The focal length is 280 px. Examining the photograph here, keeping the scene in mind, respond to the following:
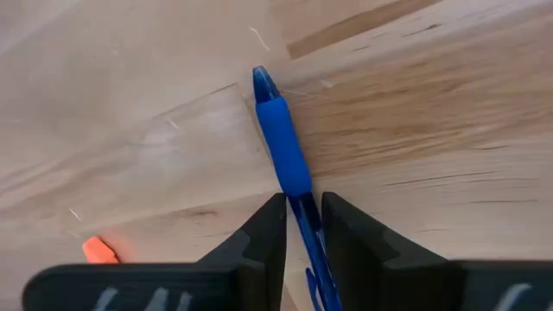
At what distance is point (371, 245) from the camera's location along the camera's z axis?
6.5cm

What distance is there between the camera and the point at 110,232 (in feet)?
0.430

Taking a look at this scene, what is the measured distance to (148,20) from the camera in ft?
0.270

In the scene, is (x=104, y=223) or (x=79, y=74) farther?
(x=104, y=223)

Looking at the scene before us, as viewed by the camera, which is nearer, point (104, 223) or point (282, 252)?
point (282, 252)

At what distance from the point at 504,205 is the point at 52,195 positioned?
179 millimetres

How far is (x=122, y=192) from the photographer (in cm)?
11.7

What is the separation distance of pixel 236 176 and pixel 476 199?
0.076 meters

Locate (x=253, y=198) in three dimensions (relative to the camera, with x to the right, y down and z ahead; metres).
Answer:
(-0.010, 0.016, 0.102)

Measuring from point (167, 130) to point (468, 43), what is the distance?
0.302 feet

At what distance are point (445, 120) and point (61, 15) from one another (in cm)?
12.0

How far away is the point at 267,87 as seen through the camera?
0.080 meters

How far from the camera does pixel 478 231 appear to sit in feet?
0.282

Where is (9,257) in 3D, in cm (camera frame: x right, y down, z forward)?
(-16.3, 6.1, 16.6)

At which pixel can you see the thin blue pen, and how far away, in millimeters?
(282, 148), 82 millimeters

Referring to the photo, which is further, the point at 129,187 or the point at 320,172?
the point at 129,187

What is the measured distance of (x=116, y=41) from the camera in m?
0.088

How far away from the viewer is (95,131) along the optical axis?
0.106 meters
